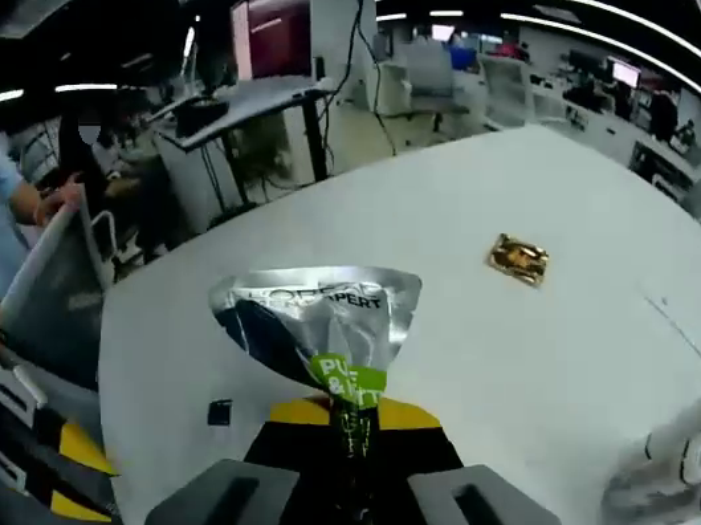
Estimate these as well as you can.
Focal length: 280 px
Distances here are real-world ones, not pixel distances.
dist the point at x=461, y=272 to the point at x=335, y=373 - 199 millimeters
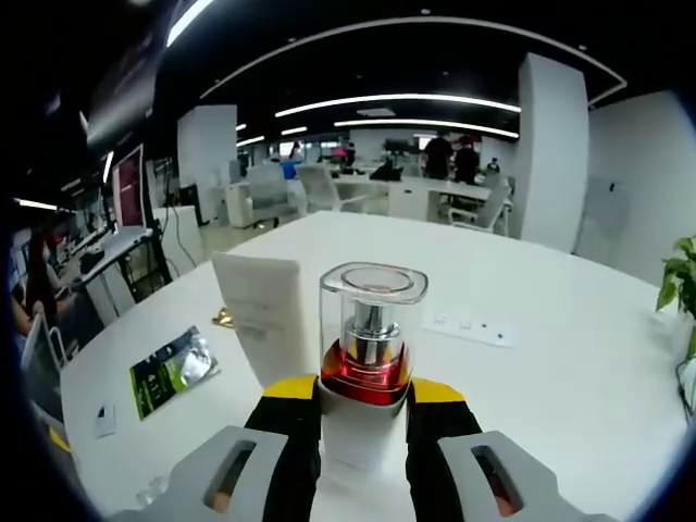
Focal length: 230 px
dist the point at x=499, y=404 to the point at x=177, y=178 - 4769 millimeters
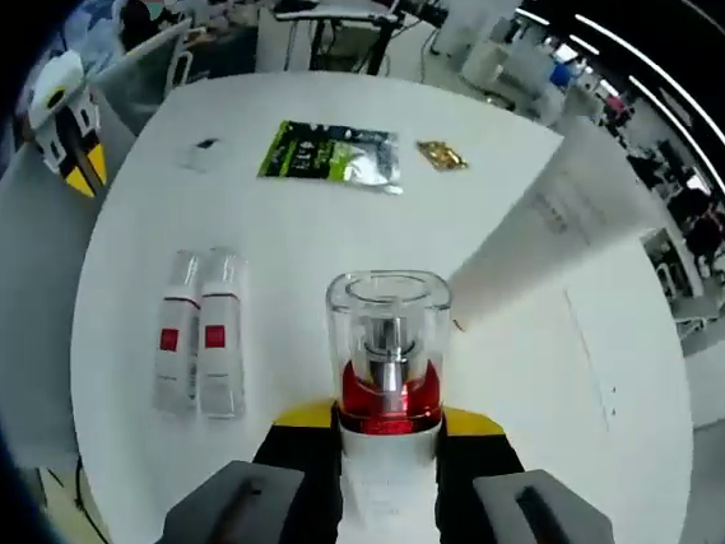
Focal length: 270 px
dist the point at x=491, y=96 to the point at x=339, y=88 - 2348 millimeters
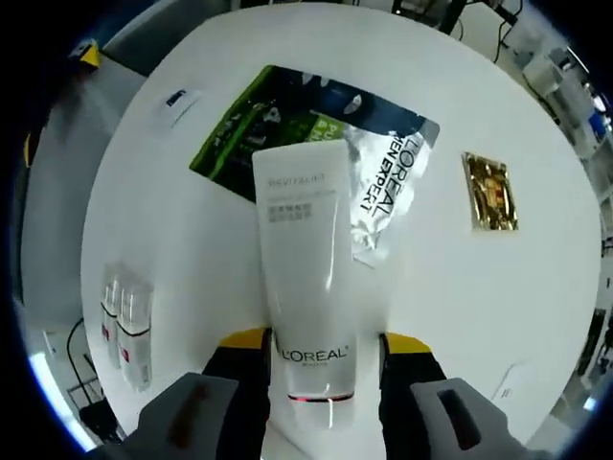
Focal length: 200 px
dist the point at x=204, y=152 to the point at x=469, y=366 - 281 millimeters
